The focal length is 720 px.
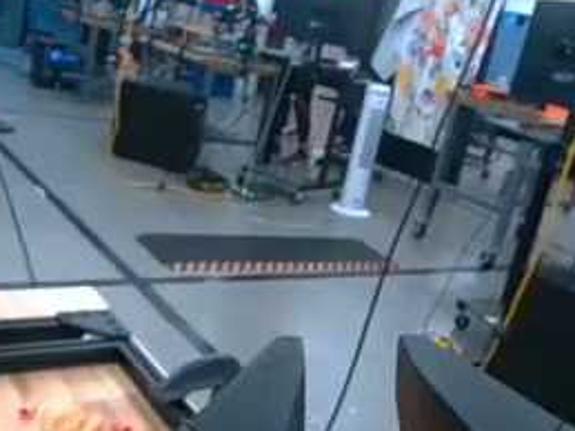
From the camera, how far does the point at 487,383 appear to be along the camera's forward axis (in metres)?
0.087

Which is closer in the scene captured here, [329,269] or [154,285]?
[154,285]

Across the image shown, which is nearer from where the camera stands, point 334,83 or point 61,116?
point 334,83

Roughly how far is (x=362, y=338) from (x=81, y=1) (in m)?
3.804

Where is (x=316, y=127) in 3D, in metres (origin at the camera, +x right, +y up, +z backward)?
(0.196, 0.596, -4.953)

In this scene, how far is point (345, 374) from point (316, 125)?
259.2cm

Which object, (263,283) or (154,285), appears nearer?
(154,285)

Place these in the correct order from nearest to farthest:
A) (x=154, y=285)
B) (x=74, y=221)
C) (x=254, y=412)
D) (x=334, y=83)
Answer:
(x=254, y=412) < (x=154, y=285) < (x=74, y=221) < (x=334, y=83)

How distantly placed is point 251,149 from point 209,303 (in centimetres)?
253.4

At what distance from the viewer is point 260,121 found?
5.048 meters

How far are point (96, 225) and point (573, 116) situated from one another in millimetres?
2250

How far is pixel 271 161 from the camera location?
16.889 feet

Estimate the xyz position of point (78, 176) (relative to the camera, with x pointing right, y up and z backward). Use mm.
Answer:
(-1254, 230, -4326)

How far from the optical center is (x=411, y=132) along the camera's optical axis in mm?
5083

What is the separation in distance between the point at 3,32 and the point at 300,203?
2645mm

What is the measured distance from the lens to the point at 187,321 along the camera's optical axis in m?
2.788

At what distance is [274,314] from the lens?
303.7 centimetres

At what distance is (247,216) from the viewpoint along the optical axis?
433.1cm

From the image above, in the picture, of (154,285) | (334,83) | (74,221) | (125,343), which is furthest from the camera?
(334,83)

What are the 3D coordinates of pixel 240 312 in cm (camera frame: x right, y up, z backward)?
(-19.3, -40.0, -296.3)

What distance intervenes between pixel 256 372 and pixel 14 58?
5988 mm

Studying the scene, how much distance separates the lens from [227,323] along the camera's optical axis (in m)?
2.842

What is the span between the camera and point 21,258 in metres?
2.985
